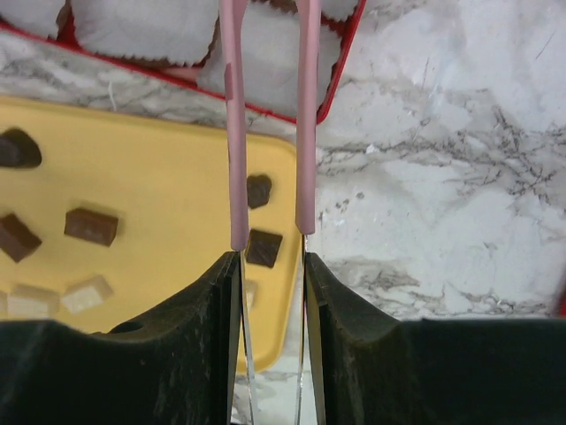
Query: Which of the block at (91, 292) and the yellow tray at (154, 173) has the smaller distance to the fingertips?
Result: the yellow tray
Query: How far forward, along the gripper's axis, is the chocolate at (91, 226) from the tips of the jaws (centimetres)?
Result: 8.4 cm
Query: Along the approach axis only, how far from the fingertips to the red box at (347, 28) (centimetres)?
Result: 14.6 cm
